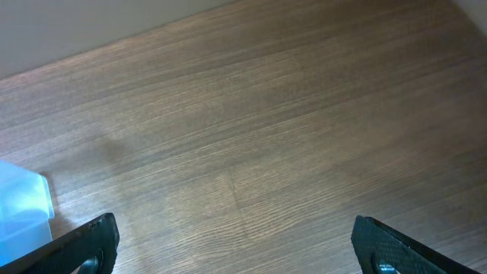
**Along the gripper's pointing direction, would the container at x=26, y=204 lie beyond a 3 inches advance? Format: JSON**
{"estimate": true}

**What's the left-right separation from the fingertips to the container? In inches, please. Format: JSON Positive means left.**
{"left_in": 10.8}

